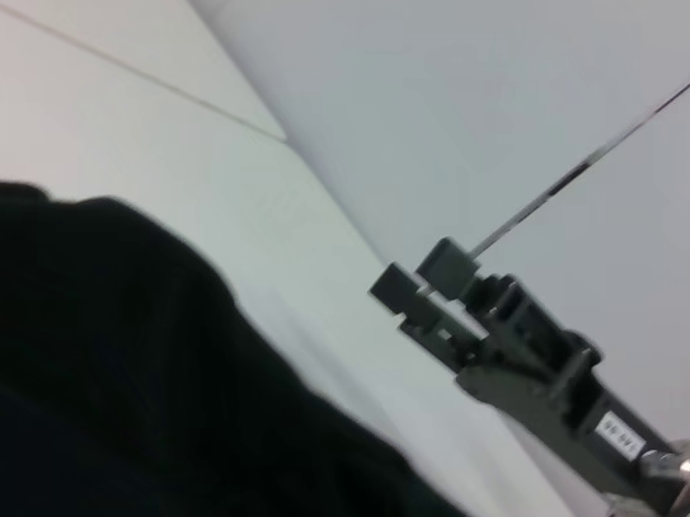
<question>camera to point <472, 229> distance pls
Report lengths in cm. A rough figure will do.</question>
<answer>73 cm</answer>
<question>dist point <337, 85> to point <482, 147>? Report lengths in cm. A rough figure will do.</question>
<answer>17 cm</answer>
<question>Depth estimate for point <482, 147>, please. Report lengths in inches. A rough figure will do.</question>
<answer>29 in</answer>
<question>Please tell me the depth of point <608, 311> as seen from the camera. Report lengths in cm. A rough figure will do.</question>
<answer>68 cm</answer>
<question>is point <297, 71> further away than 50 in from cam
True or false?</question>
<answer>false</answer>
